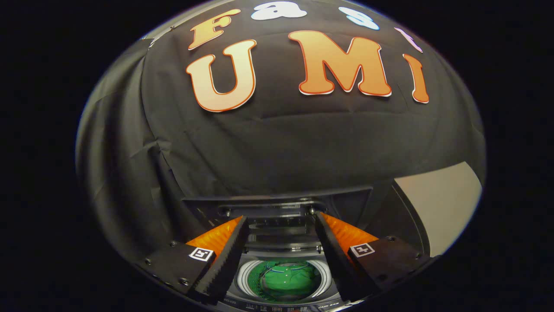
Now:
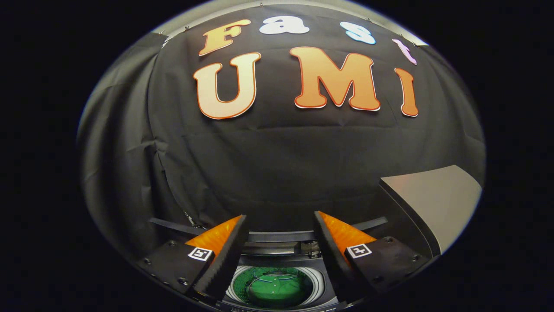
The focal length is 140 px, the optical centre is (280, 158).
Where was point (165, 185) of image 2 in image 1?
[174, 183]
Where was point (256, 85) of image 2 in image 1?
[254, 73]
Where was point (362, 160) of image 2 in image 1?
[373, 148]
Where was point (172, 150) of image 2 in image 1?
[175, 148]
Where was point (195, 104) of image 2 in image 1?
[192, 98]
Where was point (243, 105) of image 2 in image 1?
[244, 96]
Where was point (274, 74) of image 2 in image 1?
[273, 61]
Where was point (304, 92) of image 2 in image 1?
[309, 78]
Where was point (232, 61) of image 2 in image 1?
[225, 51]
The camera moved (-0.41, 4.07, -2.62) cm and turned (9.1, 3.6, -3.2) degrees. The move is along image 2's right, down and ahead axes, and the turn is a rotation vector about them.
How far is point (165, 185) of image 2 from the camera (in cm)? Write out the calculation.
In image 1: (174, 183)
Lens distortion: too large to triangulate
Depth by eye ≈ 52.2 cm
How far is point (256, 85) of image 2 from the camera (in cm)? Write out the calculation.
In image 1: (254, 73)
Lens distortion: too large to triangulate
Depth by eye ≈ 46.2 cm
